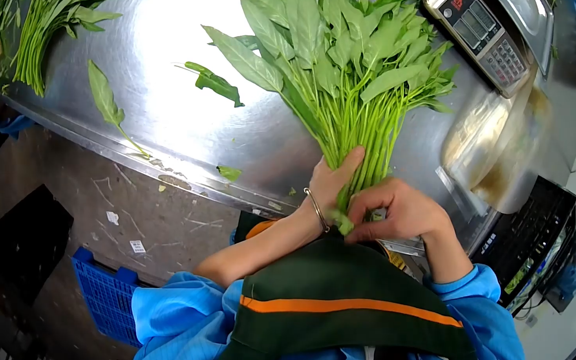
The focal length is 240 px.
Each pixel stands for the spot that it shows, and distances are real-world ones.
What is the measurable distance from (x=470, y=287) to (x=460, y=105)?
39.6cm

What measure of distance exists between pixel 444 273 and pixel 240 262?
0.876 ft

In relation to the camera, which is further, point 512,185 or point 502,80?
point 512,185

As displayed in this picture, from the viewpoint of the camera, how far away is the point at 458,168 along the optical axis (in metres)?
0.480

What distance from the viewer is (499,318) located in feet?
0.557

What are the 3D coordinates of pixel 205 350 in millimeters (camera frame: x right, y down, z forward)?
(-64, 129, 142)

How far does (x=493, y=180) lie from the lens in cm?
51.2

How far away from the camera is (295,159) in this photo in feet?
1.428

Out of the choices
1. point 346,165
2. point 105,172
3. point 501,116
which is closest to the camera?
point 346,165

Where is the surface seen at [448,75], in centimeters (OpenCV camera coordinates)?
(32.7, -21.2, 38.1)

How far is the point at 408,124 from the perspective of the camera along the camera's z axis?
0.427 meters

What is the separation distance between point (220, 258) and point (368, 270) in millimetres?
178

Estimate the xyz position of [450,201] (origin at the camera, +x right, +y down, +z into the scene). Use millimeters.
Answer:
(415, 60, 520)

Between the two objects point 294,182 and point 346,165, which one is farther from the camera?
point 294,182

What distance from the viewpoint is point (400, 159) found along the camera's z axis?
0.454 metres

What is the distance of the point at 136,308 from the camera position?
193 millimetres

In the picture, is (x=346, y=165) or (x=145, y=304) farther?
(x=346, y=165)

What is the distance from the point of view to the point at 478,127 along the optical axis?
1.465 feet

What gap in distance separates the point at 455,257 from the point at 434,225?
0.216ft

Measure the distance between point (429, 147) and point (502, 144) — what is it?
20.9cm

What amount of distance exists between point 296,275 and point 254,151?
0.246 m

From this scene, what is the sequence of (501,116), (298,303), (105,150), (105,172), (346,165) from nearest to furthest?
1. (298,303)
2. (346,165)
3. (105,150)
4. (501,116)
5. (105,172)

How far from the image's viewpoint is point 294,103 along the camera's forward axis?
346mm
